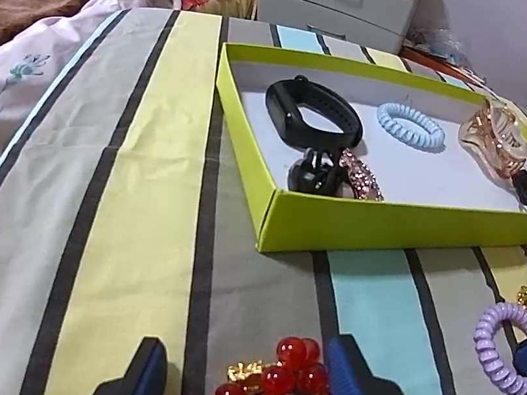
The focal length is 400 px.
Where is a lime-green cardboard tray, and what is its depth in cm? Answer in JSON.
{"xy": [288, 220], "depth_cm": 15.6}
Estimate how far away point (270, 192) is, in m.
0.151
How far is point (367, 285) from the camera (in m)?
0.170
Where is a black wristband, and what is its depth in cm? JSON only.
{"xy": [310, 135], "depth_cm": 21.4}
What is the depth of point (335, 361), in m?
0.110
